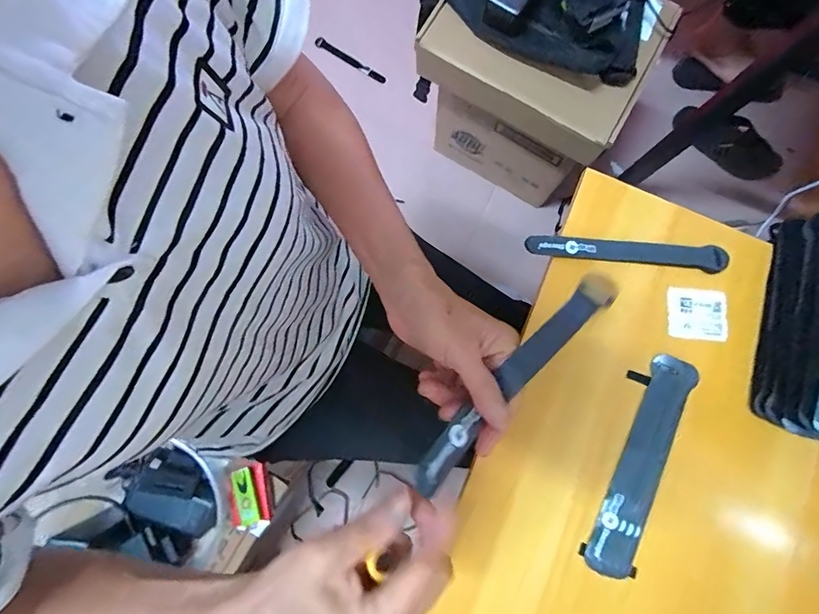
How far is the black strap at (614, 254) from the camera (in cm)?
42.5
